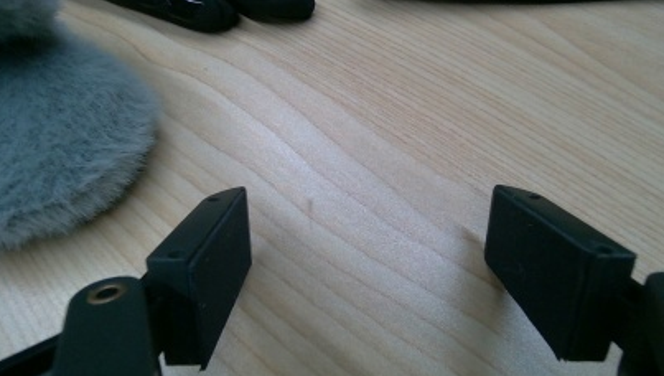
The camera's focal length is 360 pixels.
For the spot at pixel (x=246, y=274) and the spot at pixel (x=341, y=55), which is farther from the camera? the spot at pixel (x=341, y=55)
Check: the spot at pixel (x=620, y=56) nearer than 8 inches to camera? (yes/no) yes
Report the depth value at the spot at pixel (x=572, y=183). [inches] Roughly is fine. roughly 5 inches
